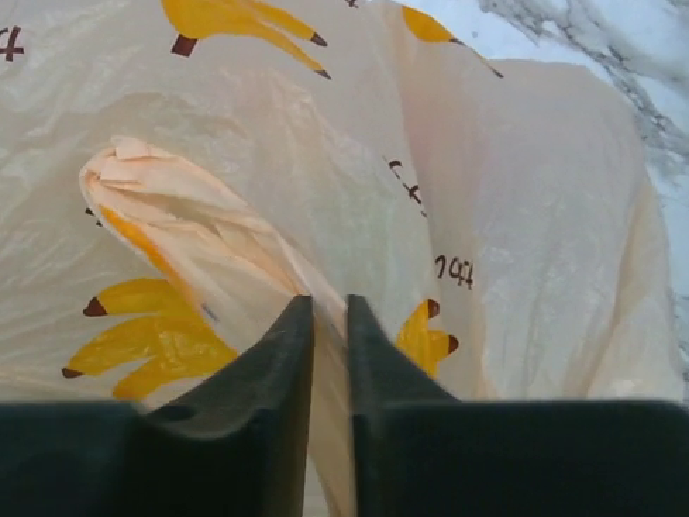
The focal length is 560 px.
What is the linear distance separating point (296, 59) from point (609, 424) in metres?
0.164

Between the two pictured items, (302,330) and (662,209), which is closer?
(302,330)

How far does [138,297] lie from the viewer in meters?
0.177

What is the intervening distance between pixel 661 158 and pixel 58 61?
37.7cm

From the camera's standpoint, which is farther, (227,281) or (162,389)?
(162,389)

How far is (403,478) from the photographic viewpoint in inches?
1.34

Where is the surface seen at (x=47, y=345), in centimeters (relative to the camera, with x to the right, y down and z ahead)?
(-9.1, 2.7, 17.1)

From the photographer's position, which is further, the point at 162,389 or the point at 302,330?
the point at 162,389

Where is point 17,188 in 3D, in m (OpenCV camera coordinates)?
(-0.094, -0.020, 0.158)

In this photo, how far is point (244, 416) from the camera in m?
0.074

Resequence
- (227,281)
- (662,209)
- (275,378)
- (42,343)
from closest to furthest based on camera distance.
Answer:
1. (275,378)
2. (227,281)
3. (42,343)
4. (662,209)

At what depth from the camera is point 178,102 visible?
6.23 inches

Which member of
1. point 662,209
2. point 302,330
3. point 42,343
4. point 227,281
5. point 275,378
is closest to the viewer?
point 275,378

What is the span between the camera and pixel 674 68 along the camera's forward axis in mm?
393

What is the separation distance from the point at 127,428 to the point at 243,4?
17.1 cm

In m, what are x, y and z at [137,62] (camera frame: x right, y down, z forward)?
(-0.060, -0.057, 0.158)

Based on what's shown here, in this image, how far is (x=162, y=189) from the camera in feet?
0.487

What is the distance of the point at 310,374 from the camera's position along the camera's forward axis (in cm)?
12.9

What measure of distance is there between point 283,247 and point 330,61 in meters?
0.073

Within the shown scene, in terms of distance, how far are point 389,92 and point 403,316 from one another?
82 mm

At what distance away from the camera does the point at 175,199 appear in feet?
0.490

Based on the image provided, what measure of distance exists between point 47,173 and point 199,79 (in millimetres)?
52

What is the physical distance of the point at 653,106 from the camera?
1.261ft
